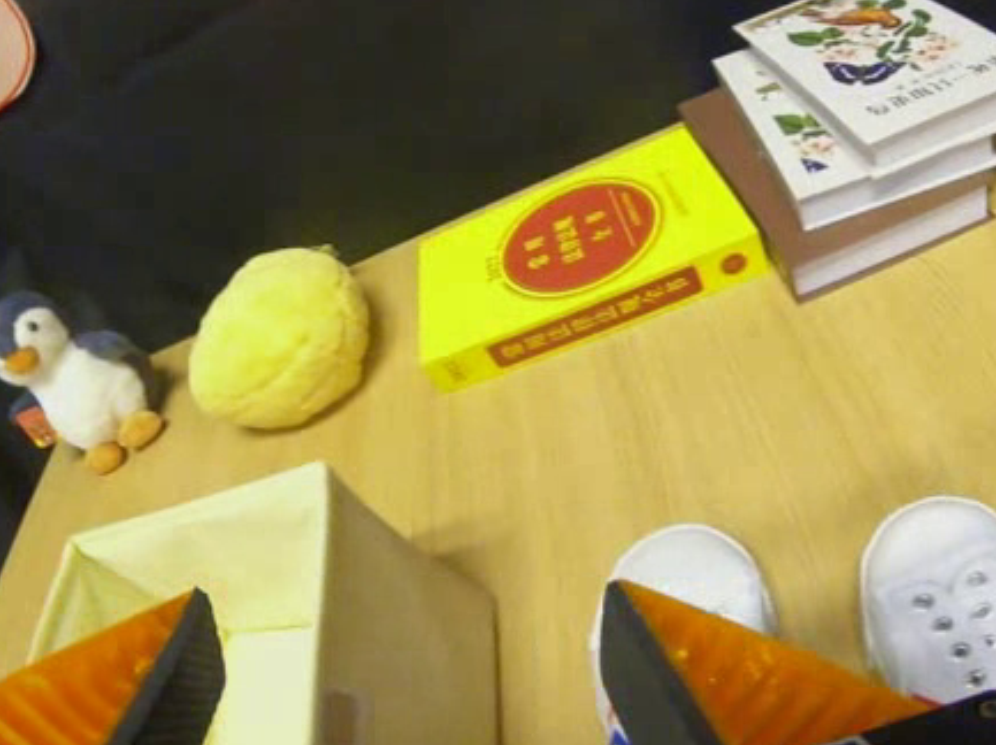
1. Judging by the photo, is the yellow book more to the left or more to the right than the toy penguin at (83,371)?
right
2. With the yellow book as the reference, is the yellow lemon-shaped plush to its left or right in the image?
left
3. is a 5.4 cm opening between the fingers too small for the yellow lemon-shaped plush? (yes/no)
yes
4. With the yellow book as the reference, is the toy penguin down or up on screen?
down
